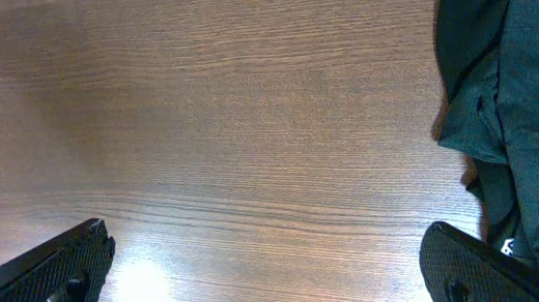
How far ahead along the tool axis is the black garment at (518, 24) from the TCP, in inches? Say it as you would aloud.
eight inches

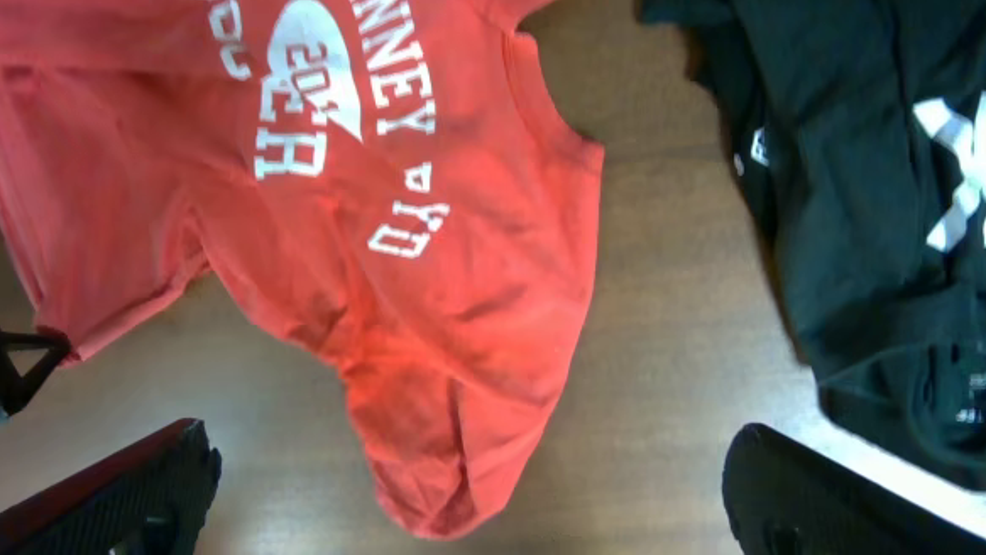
How far ahead along the tool axis is the black garment at (851, 31) from the TCP, in inches? Say it as you would aloud.
ten inches

